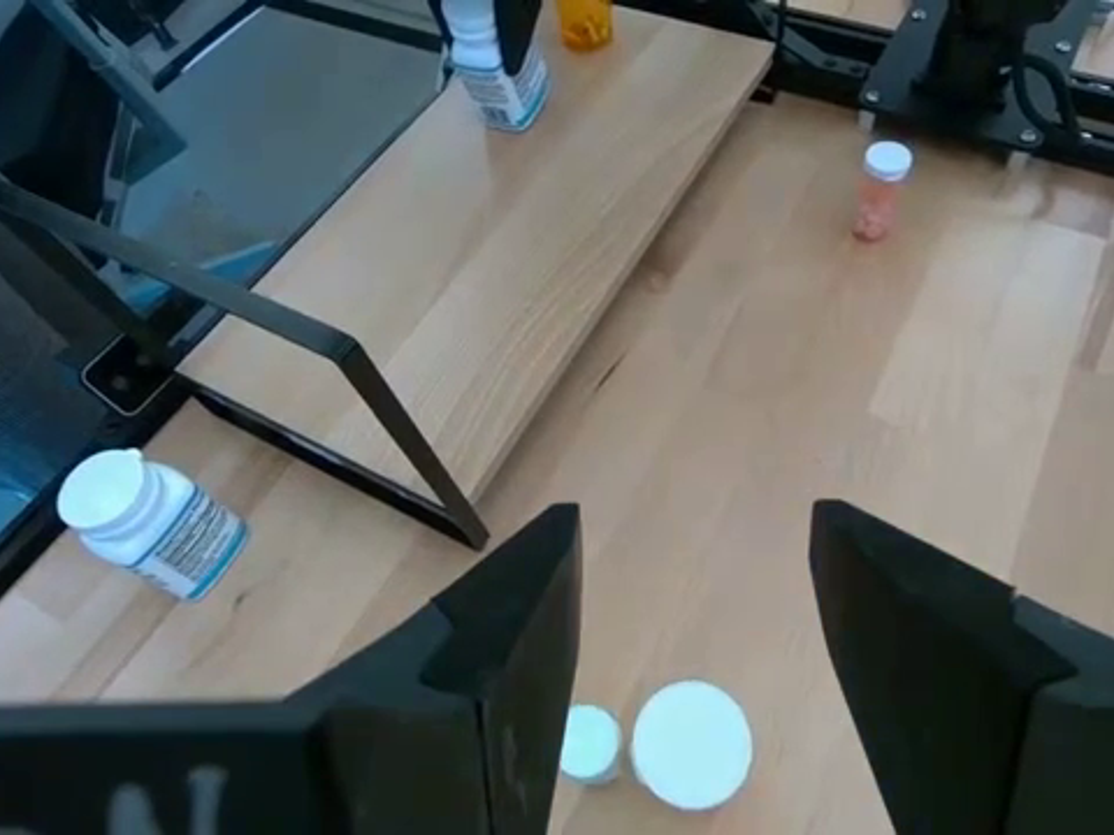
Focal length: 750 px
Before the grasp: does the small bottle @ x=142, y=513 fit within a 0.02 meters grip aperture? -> No
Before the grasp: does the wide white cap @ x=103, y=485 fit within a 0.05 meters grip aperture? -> Yes
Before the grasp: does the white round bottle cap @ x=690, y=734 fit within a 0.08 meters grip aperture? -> Yes
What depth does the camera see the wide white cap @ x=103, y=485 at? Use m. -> The depth is 0.34 meters.
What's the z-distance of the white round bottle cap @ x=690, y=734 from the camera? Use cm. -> Roughly 28 centimeters.
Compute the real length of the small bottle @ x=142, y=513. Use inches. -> Maybe 4 inches.
